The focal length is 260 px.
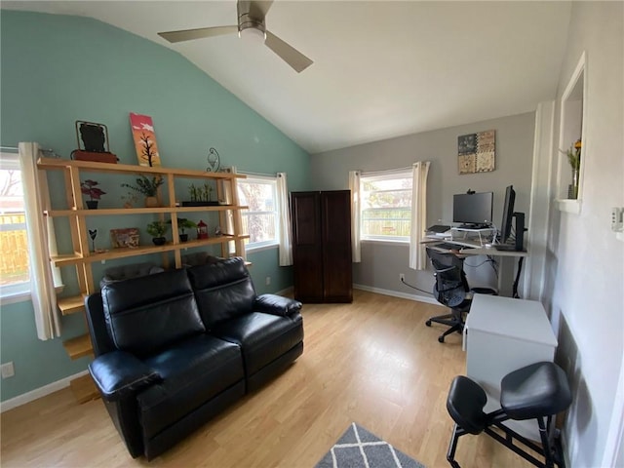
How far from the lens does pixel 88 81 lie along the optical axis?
223 cm

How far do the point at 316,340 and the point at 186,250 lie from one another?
181 cm

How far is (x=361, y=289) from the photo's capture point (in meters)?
4.32

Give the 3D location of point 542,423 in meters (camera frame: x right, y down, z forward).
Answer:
(1.14, 0.94, 1.26)

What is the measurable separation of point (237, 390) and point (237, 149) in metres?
2.79

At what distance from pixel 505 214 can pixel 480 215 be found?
330 millimetres

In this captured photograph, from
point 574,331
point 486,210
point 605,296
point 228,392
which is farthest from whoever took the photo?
point 486,210

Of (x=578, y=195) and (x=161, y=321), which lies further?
(x=161, y=321)

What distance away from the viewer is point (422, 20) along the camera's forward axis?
6.48ft

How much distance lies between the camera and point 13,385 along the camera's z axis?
1.96m

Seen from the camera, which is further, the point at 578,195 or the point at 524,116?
the point at 524,116

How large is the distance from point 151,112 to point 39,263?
1.68 metres

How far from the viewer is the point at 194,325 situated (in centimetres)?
213

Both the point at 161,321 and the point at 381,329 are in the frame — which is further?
the point at 381,329

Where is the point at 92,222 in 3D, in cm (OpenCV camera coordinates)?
(-199, -10, 232)

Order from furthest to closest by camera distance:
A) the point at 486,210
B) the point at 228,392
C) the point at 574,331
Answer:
the point at 486,210 > the point at 228,392 > the point at 574,331

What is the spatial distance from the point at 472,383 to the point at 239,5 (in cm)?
260

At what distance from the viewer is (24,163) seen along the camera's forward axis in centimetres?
188

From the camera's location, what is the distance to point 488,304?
6.40ft

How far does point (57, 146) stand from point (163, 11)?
1.43 m

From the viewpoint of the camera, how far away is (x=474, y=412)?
137cm

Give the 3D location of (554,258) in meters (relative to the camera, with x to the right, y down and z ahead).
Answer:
(2.16, 0.22, 2.28)

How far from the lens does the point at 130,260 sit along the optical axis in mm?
2551
